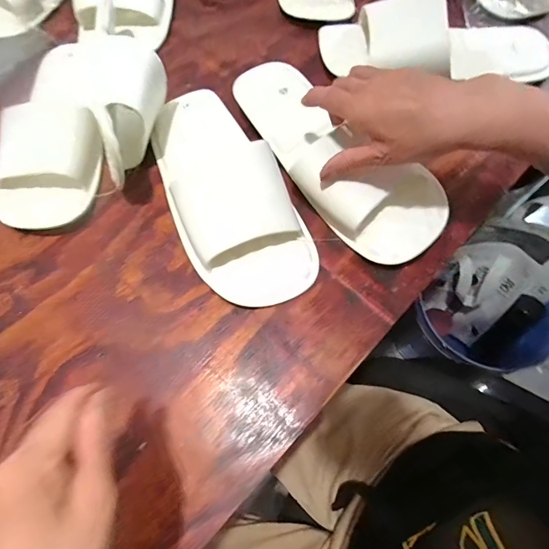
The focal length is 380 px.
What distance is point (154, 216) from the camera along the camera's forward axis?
0.396 metres

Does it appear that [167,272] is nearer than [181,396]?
No

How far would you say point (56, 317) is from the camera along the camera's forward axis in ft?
1.175

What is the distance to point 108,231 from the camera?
1.284 ft

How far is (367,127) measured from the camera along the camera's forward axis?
302 mm

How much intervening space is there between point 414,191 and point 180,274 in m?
0.241

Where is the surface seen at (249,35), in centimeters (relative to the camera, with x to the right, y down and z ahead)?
(-3.2, -31.1, 49.5)

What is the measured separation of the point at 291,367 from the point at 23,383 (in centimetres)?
23.9

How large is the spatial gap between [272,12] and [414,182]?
32.4cm

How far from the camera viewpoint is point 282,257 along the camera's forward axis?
361mm

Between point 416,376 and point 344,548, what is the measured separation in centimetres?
25.6

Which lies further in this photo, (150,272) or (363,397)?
(363,397)

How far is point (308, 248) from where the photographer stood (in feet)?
1.199

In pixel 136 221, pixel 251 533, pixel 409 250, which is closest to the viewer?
pixel 409 250

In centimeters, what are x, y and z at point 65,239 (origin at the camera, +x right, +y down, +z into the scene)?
(-21.3, -3.6, 38.8)

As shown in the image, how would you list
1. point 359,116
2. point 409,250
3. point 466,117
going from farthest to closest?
point 409,250, point 359,116, point 466,117

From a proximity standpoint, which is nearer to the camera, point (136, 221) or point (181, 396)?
point (181, 396)

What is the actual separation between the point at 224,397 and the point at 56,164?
290mm

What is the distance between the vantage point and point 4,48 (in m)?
0.462

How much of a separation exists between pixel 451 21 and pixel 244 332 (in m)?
0.481

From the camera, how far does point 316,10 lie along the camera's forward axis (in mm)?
487

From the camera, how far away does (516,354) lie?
2.755 feet

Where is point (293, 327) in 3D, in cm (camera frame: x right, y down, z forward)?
(1.8, 4.8, 34.7)
